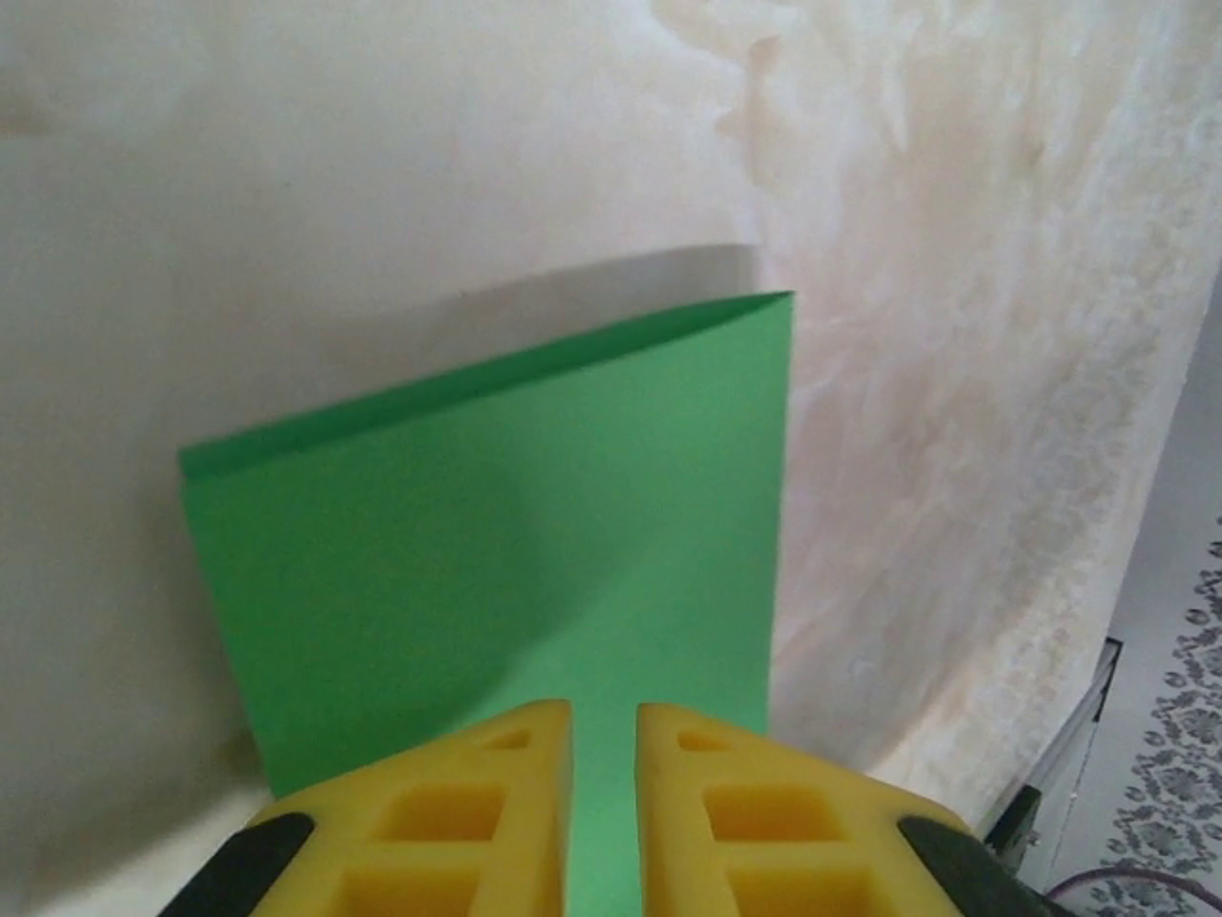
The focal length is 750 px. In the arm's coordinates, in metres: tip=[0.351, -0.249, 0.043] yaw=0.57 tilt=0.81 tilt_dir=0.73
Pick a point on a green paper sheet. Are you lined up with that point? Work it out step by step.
Green paper sheet: pixel (451, 549)
Going straight down, the gripper lands at: (505, 674)
Error right in the image ≈ -0.008 m
Error up in the image ≈ 0.023 m
Image right, in the arm's axes = (cos(yaw), sin(yaw)) = (cos(0.57), sin(0.57)) = (0.842, 0.540)
Image up, in the arm's axes = (-sin(yaw), cos(yaw)) = (-0.540, 0.842)
Move = error right × image right + error up × image up = -0.008 × (0.842, 0.540) + 0.023 × (-0.540, 0.842) = (-0.019, 0.015) m
Target = tip + move = (0.351, -0.249) + (-0.019, 0.015) = (0.332, -0.234) m
Distance to move = √((-0.019)² + 0.015²) = 0.024 m
Lined up (within 0.02 m)? 0.024 ≥ 0.02, so no
